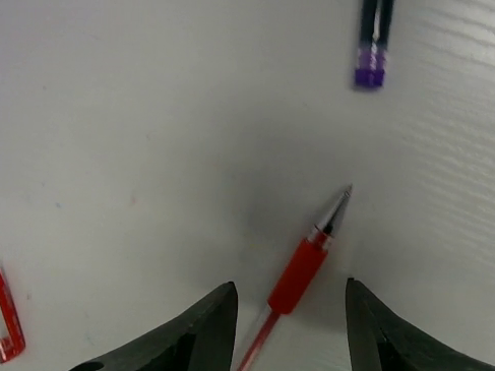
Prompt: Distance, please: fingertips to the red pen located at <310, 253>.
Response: 1.7cm

